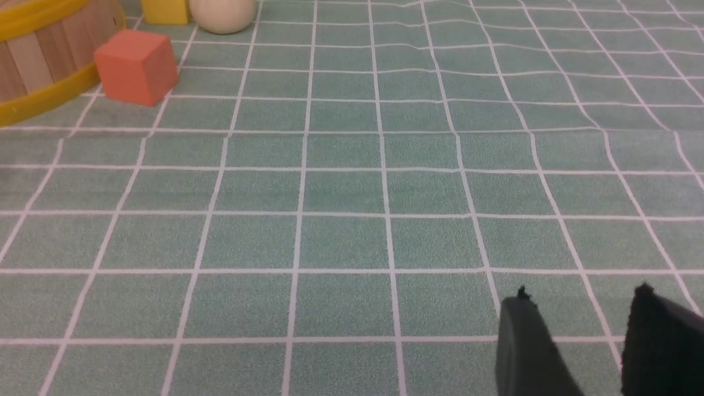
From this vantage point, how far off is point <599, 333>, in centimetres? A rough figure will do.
24 centimetres
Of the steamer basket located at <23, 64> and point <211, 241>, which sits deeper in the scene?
the steamer basket located at <23, 64>
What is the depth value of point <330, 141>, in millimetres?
341 millimetres
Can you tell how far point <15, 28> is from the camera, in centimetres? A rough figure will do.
34 centimetres
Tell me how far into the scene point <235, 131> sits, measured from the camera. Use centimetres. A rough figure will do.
35 centimetres
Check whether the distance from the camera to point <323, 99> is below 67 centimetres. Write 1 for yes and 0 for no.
1
